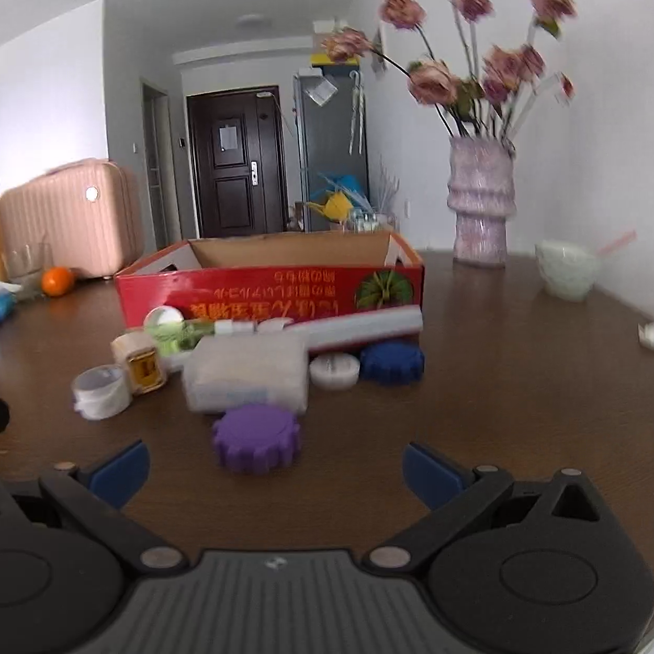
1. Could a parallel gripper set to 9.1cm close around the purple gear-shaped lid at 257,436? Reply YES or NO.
YES
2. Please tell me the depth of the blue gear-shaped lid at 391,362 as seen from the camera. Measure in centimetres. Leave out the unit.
29
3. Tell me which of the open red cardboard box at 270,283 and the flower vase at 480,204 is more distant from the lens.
flower vase
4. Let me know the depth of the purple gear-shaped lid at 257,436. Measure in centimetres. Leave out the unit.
22
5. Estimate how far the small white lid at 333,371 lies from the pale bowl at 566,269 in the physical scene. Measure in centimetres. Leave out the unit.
41
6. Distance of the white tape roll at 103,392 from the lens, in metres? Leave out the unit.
0.27
